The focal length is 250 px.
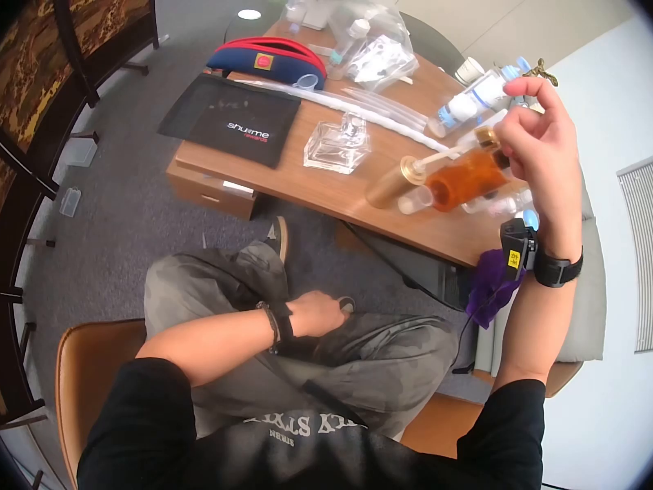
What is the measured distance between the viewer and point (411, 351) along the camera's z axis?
0.441m

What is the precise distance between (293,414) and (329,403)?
5.74 inches

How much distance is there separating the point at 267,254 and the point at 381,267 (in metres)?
0.496

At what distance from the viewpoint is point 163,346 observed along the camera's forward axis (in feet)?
0.880

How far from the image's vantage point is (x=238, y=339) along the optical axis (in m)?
0.317

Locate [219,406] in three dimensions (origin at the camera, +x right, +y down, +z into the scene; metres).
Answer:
(-0.182, 0.272, 0.334)

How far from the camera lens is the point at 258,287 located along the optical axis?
731mm

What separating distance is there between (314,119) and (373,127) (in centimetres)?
10.3

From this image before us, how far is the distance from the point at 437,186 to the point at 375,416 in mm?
447

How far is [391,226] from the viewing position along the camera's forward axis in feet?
1.163

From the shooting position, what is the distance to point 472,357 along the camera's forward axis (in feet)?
3.445

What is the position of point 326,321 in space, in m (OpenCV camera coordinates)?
(-0.001, 0.129, 0.413)

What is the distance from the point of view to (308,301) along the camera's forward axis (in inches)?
16.07

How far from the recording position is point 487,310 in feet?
1.228

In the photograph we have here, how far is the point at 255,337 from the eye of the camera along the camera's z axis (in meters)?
0.330

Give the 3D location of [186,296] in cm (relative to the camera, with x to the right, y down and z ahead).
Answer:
(-21.4, 7.8, 33.6)

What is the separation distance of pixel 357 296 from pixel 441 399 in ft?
1.728

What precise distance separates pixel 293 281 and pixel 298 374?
41.1 cm
